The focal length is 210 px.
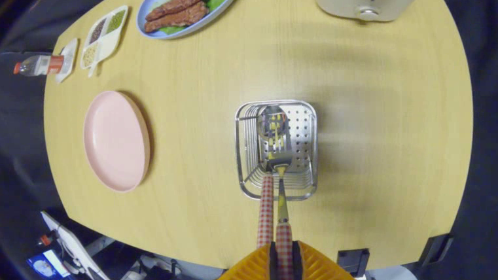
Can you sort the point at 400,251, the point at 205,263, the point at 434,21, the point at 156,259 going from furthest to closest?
the point at 156,259, the point at 205,263, the point at 400,251, the point at 434,21

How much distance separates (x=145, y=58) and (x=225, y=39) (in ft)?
0.550

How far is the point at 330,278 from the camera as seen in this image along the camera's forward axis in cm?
7.7

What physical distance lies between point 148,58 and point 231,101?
8.10 inches

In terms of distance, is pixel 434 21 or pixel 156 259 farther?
pixel 156 259

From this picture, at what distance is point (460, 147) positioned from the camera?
21.4 centimetres

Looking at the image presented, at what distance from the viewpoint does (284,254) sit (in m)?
0.115

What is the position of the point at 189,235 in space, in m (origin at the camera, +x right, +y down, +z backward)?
(-0.124, 0.208, -0.363)

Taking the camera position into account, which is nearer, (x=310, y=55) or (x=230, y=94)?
(x=310, y=55)

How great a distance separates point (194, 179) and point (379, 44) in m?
0.377

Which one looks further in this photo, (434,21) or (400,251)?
(400,251)

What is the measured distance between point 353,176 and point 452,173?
0.192 meters

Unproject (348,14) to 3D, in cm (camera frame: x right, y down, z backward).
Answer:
(12.2, -20.2, -21.2)

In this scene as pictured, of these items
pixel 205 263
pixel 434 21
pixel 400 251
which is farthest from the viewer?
pixel 205 263

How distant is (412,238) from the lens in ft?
0.817

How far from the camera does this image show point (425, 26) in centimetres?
19.9

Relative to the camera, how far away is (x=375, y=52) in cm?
23.7

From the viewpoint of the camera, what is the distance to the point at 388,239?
262 millimetres

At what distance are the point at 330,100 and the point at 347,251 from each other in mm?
285

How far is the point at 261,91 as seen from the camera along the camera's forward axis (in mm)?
290

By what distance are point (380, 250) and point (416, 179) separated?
0.162 meters

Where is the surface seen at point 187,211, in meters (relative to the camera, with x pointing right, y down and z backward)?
(-0.117, 0.145, -0.352)

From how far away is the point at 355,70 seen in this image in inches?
9.87
